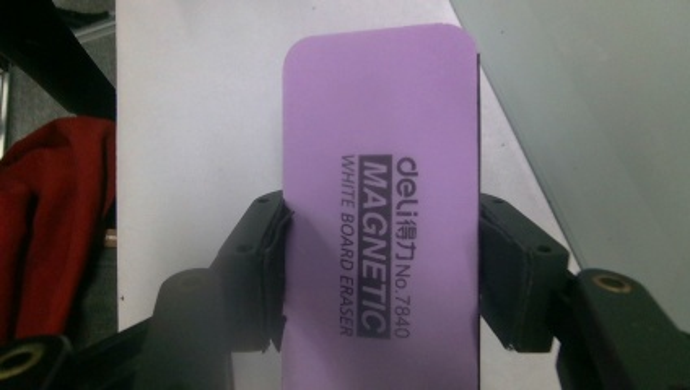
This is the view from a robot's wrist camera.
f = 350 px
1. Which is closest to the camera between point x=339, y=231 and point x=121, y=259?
point x=339, y=231
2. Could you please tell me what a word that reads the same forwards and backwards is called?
A palindrome
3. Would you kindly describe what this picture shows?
A black two-fingered gripper holds a purple Deli magnetic whiteboard eraser above a pale surface, with some red fabric off to the left.
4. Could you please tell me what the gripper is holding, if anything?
A purple whiteboard eraser
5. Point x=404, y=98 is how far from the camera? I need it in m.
0.086
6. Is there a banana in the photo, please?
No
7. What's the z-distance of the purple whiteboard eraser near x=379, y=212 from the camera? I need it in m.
0.087
